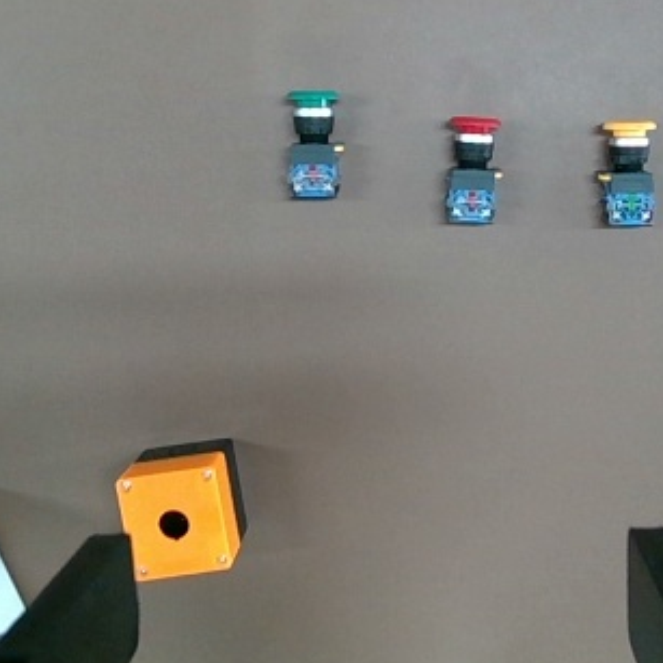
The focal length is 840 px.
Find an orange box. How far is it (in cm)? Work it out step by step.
Pixel: (180, 495)
Opposite edges: (172, 445), (190, 574)
Apparent size = sqrt((190 - 172)**2 + (574 - 445)**2) = 130 px
Real size ~ 9.5 cm
Distance from the camera = focal length * real size / apparent size = 840 * 9.5 / 130 = 61.4 cm
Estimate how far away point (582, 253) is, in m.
0.648
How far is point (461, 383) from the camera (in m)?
0.656
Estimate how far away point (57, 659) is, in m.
0.119
